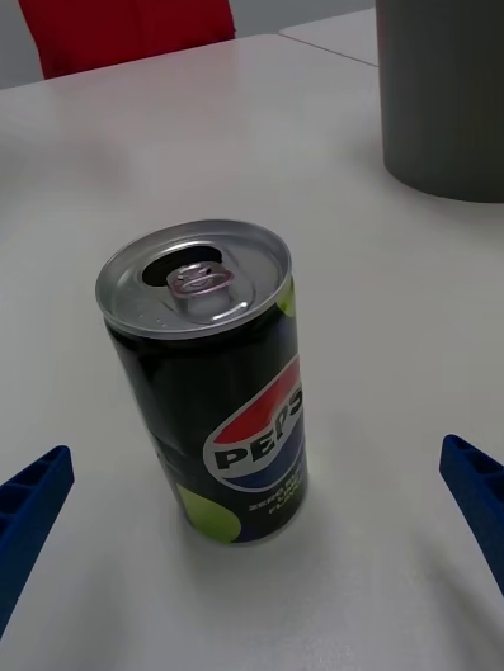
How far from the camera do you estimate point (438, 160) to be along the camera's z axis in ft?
1.096

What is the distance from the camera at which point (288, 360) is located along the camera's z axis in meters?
0.135

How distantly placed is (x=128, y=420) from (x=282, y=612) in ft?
0.341

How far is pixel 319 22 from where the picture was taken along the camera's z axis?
2.772 feet

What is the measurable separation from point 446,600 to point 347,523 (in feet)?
0.125

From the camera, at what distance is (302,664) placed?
14.7 centimetres

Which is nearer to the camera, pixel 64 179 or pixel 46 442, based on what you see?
pixel 46 442

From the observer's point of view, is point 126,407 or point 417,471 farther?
point 126,407

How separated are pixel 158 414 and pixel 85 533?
8.0 cm

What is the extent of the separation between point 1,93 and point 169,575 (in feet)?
2.554

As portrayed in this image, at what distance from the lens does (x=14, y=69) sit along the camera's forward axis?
57.27 inches

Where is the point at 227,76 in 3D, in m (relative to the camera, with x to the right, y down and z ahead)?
(-0.032, -0.348, 0.652)

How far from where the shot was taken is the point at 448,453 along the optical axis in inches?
5.53

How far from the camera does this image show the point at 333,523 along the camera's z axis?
17.9 centimetres

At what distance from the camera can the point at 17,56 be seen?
1.436 meters

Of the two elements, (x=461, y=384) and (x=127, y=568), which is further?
(x=461, y=384)

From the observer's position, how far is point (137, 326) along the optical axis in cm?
11.8

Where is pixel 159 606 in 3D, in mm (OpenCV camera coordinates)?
(-30, 87, 163)

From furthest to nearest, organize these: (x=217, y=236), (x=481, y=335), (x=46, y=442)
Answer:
(x=481, y=335), (x=46, y=442), (x=217, y=236)

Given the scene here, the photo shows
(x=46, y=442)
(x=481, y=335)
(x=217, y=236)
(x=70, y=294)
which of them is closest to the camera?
(x=217, y=236)

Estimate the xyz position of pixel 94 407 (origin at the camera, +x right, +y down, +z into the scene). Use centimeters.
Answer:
(-7.2, 3.3, 23.1)

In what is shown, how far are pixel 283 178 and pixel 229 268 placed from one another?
292 mm

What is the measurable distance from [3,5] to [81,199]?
1371 mm
